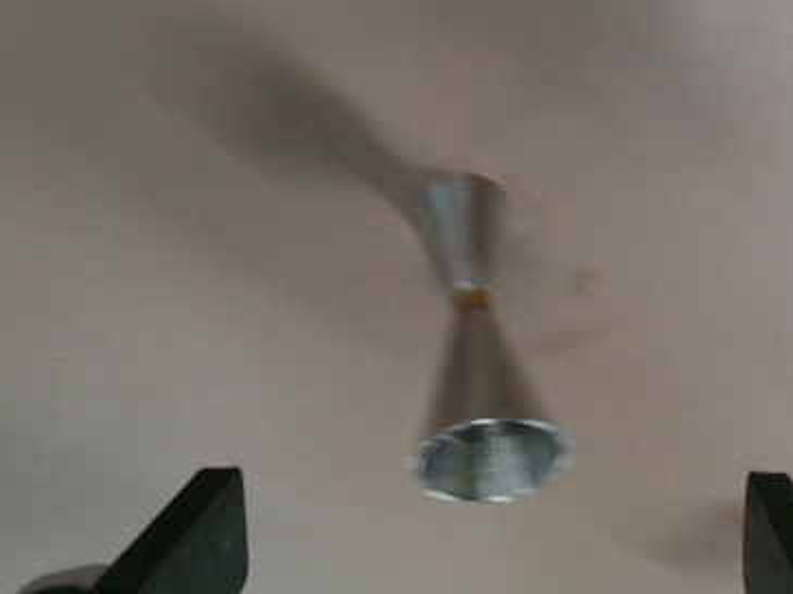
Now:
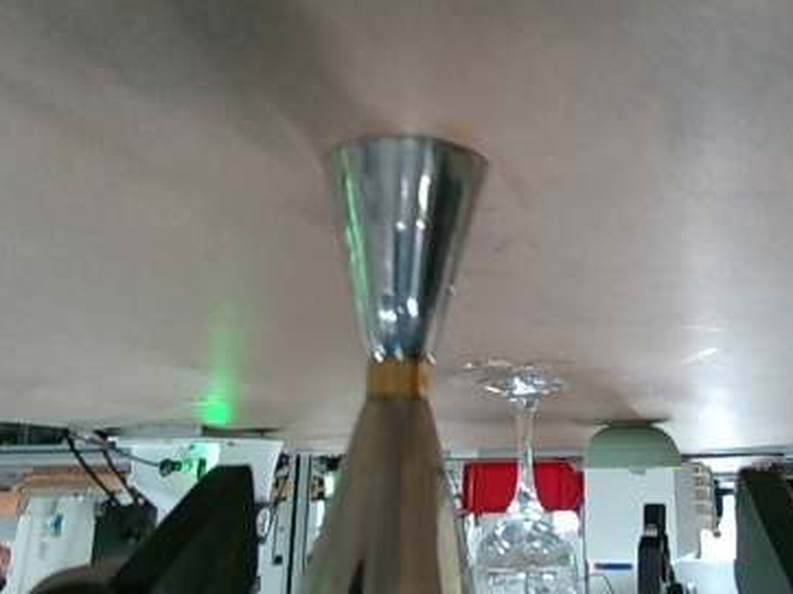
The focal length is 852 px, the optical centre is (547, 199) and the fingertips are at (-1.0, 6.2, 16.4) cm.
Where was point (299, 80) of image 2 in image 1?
[359, 145]
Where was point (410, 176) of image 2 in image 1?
[450, 192]
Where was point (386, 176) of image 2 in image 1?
[438, 202]
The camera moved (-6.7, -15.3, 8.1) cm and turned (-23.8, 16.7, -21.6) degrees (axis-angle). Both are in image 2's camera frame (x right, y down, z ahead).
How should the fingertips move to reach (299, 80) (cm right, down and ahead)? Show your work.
Match in image 1: (359, 145)
Lens distortion: small
Corrected for the turn = (359, 145) rotated by (23.8, -16.7, 21.6) degrees = (145, -415)
Disparity in y = -415 - 80 = -495 px
Pixels from centre = -415 - 199 = -614 px
Depth = (focal length * move down - pixels from centre * move ahead) / disparity = (852 * (-15.3) - (-614) * 8.1) / (-495) = (-13035.6 - (-4973.4)) / (-495) = -8062.2 / (-495) = 16.3 cm
Right of the camera = (x - centre x) * depth / focal length = (299 - 547) * 16.3 / 852 = -4.7 cm
Down from the camera = (y - centre y) * depth / focal length = (80 - 199) * 16.3 / 852 = -2.3 cm
Offset = (right, down, depth) - fingertips = (-4.7, -2.3, 16.3) - (-1.0, 6.2, 16.4) = (-3.7, -8.5, -0.1) cm
Would the fingertips close on that exact spot? no
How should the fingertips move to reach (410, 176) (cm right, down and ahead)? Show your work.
Match in image 1: (450, 192)
Lens distortion: small
Corrected for the turn = (450, 192) rotated by (23.8, -16.7, 21.6) degrees = (246, -294)
Disparity in y = -294 - 176 = -470 px
Pixels from centre = -294 - 199 = -493 px
Depth = (focal length * move down - pixels from centre * move ahead) / disparity = (852 * (-15.3) - (-493) * 8.1) / (-470) = (-13035.6 - (-3993.3)) / (-470) = -9042.3 / (-470) = 19.2 cm
Right of the camera = (x - centre x) * depth / focal length = (410 - 547) * 19.2 / 852 = -3.1 cm
Down from the camera = (y - centre y) * depth / focal length = (176 - 199) * 19.2 / 852 = -0.5 cm
Offset = (right, down, depth) - fingertips = (-3.1, -0.5, 19.2) - (-1.0, 6.2, 16.4) = (-2.1, -6.7, 2.8) cm
Would the fingertips close on that exact spot? no
